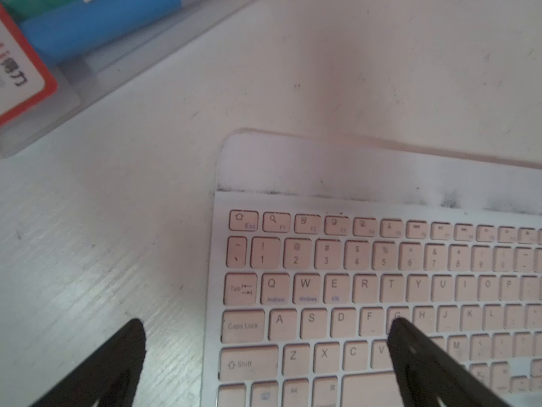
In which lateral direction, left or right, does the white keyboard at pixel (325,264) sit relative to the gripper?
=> right
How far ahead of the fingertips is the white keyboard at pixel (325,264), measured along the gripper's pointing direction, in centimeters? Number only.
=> 4.4
